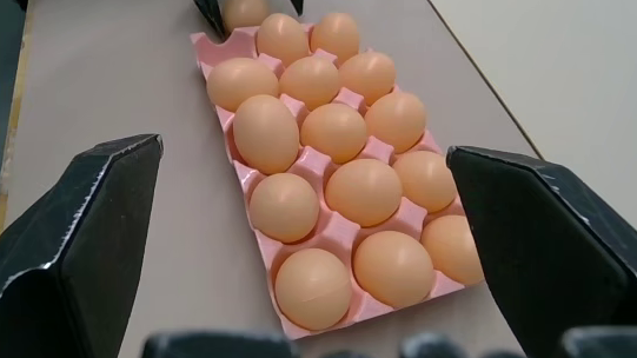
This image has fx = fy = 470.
(1) What's the depth of the egg at column 311, row 285 in this frame? In metres, please.
Solution: Approximately 0.223 metres.
(2) will need to grip the egg at column 311, row 285, how wide is it
In metres, please.
Solution: Approximately 0.038 metres.
